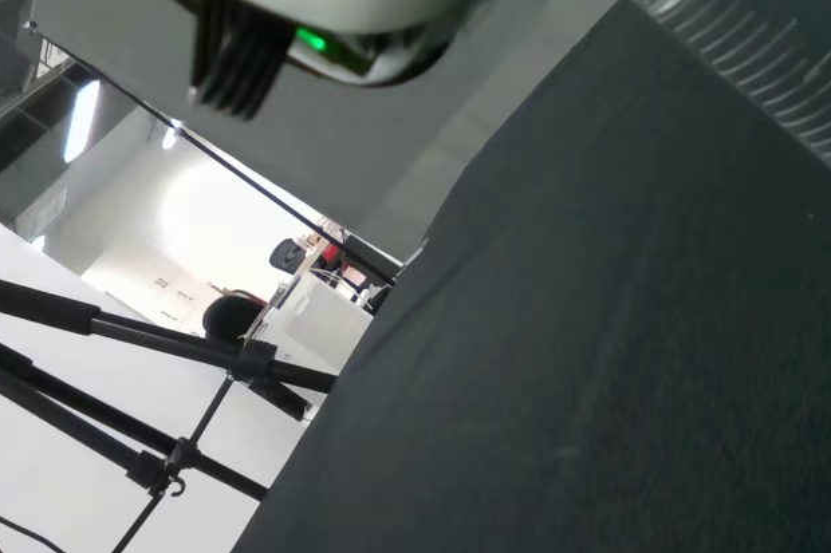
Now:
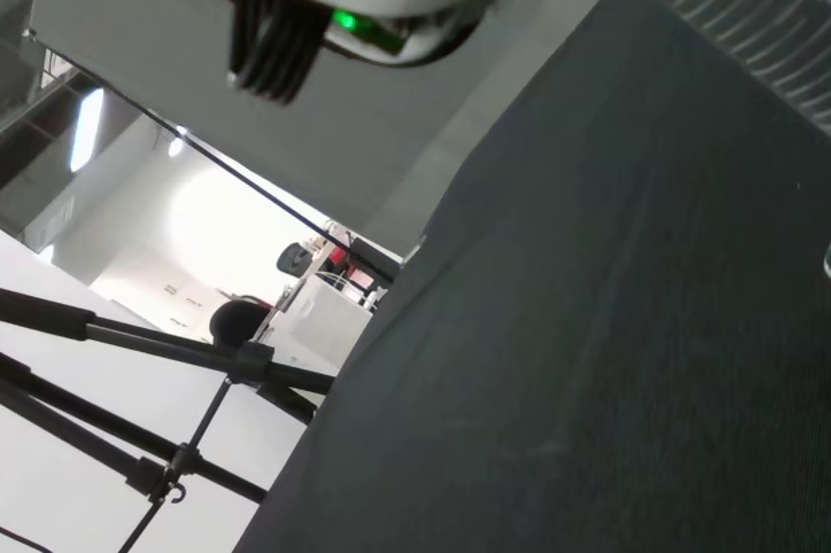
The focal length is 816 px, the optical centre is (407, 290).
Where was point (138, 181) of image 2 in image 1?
[132, 173]
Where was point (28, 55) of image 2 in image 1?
[25, 45]
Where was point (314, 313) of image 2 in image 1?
[308, 310]
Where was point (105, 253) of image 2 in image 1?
[97, 245]
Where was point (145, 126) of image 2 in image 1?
[140, 118]
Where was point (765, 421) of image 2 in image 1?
[782, 433]
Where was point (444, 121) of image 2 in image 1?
[443, 122]
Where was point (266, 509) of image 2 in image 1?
[267, 506]
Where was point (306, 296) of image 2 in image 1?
[300, 293]
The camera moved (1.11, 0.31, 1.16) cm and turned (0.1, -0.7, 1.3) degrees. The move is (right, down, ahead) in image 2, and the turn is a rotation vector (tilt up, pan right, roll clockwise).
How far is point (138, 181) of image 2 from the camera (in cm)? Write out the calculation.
Same point in image 1: (132, 173)
Lens distortion: small
With the camera's turn undone = (132, 173) rotated by (-0.1, 0.7, -1.3) degrees = (141, 181)
Disparity in x = 141 - 138 = 3 px, too small to triangulate
Depth by eye ≈ 659.1 cm
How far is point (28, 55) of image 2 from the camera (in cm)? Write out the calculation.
Same point in image 1: (25, 45)
Lens distortion: small
With the camera's turn undone = (25, 45) rotated by (-0.1, 0.7, -1.3) degrees = (32, 56)
Disparity in x = 32 - 28 = 4 px, too small to triangulate
Depth by eye ≈ 603.0 cm
